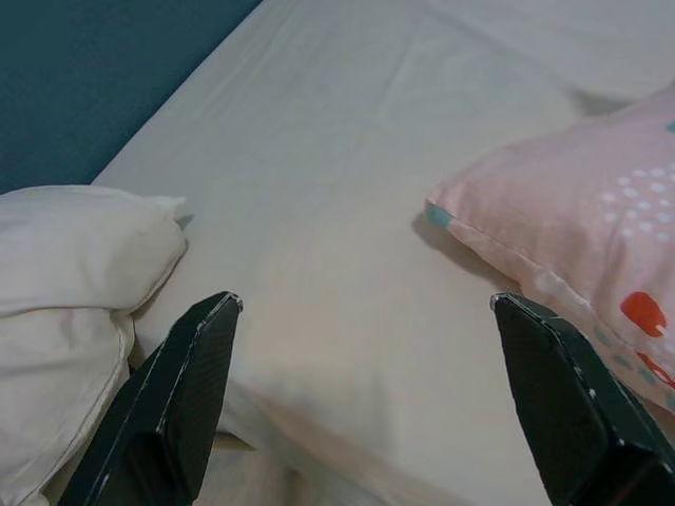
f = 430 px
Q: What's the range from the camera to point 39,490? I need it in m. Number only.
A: 0.345
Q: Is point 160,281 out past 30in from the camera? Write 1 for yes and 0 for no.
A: 0
